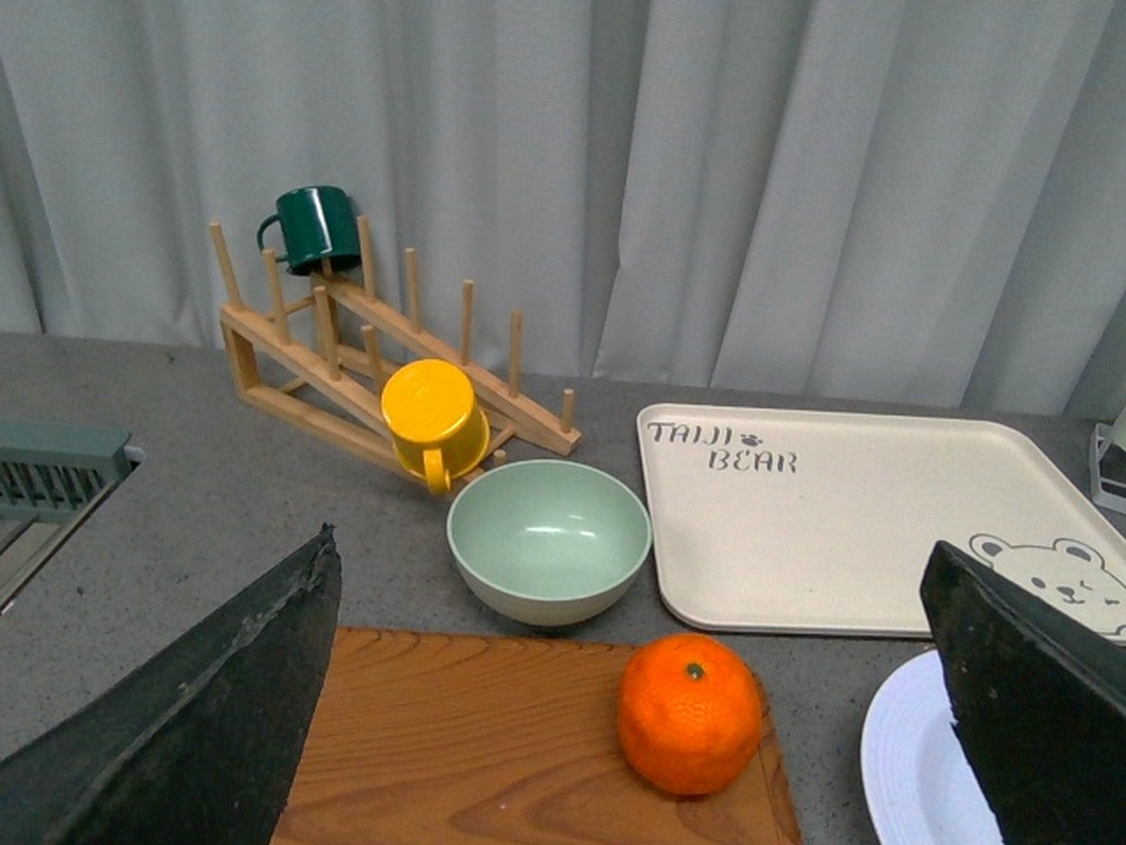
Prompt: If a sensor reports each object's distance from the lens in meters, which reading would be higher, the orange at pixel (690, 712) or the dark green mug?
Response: The dark green mug.

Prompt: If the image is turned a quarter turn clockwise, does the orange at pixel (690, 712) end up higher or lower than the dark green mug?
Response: Lower.

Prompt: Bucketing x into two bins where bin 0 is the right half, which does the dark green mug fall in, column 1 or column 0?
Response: Column 1.

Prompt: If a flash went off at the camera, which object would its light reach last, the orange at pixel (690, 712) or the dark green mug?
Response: The dark green mug.

